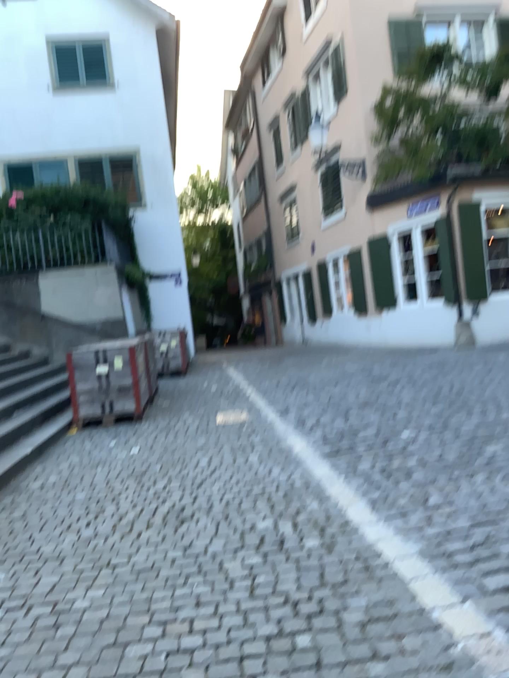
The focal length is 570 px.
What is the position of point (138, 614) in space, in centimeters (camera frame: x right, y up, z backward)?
(-50, -122, -247)

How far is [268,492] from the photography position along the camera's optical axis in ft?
12.8

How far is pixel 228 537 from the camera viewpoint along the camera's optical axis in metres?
3.21

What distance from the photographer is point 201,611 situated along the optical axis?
2.44 metres

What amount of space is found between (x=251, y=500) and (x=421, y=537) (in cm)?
122

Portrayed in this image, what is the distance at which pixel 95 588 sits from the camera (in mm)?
2750

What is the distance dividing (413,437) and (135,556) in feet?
8.36

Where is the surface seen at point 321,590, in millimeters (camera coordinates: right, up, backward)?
(298, -1145, -2525)

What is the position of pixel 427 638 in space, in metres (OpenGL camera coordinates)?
(0.64, -1.13, -2.11)

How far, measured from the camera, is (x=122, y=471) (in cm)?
470

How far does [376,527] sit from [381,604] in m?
0.77

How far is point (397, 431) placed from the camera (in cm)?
491

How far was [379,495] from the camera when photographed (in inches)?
140

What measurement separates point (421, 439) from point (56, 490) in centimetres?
289

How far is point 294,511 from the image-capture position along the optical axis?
3.51 meters

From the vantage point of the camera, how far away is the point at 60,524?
365 centimetres
